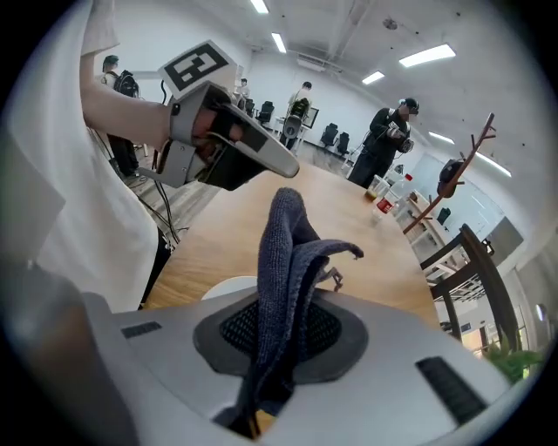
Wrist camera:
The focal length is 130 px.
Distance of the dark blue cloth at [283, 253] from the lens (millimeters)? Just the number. 82
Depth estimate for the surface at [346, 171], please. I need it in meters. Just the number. 3.929
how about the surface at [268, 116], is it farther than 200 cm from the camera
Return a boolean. True
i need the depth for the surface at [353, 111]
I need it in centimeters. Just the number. 378.4
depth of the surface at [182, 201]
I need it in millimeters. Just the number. 1193
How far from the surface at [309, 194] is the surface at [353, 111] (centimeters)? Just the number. 590.6
